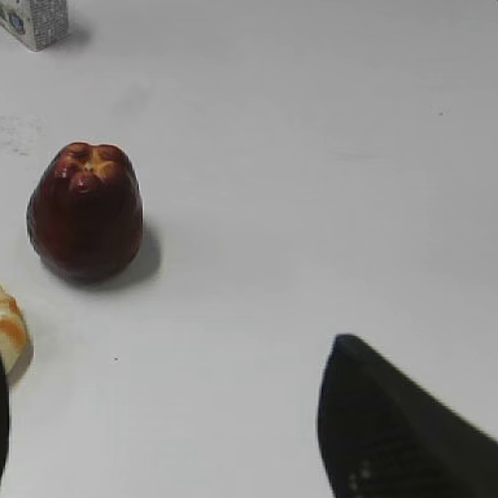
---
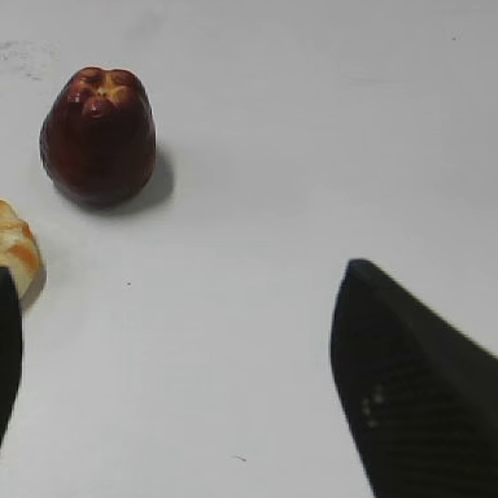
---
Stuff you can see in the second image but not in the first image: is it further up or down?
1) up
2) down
2)
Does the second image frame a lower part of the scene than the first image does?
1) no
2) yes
2)
